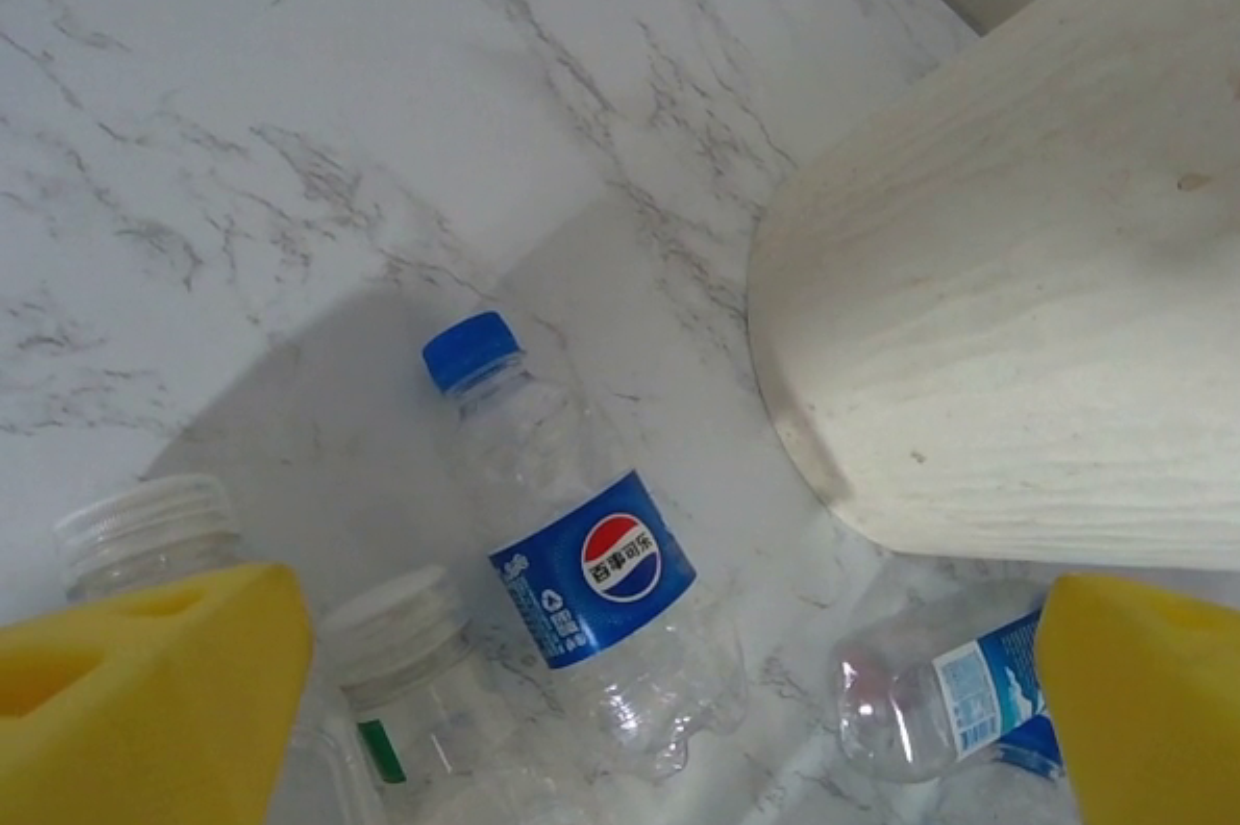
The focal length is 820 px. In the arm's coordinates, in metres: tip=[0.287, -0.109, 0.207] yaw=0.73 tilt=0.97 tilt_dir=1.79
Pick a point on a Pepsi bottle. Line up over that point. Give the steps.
Pepsi bottle: at (574, 548)
Spot straight below the gripper: (300, 596)
Error right in the picture ≈ 0.065 m
Error up in the picture ≈ 0.014 m
Picture right, in the arm's axes = (cos(yaw), sin(yaw)) = (cos(0.73), sin(0.73)) = (0.745, 0.667)
Picture up, in the arm's axes = (-sin(yaw), cos(yaw)) = (-0.667, 0.745)
Move = error right · picture right + error up · picture up = 0.065 · (0.745, 0.667) + 0.014 · (-0.667, 0.745) = (0.039, 0.054) m
Goal = tip + move = (0.287, -0.109) + (0.039, 0.054) = (0.326, -0.055) m
Length of the move = √(0.039² + 0.054²) = 0.067 m
Lined up before the move (within 0.02 m)? 0.067 ≥ 0.02, so no
